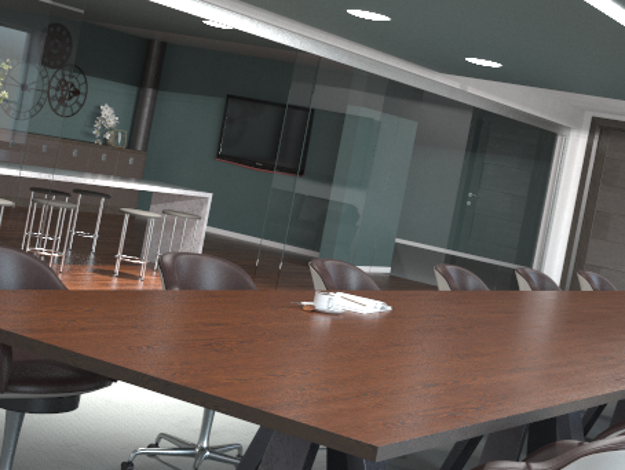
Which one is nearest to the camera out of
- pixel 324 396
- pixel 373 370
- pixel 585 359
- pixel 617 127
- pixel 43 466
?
pixel 324 396

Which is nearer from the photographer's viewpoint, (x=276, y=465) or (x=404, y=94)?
(x=276, y=465)

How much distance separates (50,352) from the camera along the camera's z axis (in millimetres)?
2686

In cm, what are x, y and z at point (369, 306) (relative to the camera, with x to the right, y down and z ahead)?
(20, 25, 421)

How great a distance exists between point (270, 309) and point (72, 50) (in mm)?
3215

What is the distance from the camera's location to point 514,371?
3458mm

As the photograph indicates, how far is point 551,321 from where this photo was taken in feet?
16.4

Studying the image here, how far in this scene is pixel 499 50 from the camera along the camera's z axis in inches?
288

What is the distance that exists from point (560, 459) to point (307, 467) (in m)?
0.96

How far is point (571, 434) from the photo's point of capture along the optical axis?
4.66 m

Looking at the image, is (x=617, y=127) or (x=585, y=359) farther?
(x=617, y=127)

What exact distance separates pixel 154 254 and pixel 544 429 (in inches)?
252

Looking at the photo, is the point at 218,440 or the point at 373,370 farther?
the point at 218,440

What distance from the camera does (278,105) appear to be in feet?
48.3

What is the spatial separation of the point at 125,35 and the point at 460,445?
37.5ft

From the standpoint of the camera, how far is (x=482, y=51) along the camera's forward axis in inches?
298

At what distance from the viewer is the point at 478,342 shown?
13.0ft

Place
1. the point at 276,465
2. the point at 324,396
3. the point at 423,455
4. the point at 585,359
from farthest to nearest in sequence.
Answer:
the point at 423,455, the point at 585,359, the point at 276,465, the point at 324,396

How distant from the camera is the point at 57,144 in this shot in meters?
6.65

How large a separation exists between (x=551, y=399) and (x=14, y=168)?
13.2 ft

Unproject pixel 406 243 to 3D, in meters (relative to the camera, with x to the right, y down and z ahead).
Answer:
(0.79, 0.07, 10.15)

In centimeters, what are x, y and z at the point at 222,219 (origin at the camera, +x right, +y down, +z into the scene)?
(-109, -19, 1524)

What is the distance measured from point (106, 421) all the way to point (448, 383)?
2.32 m
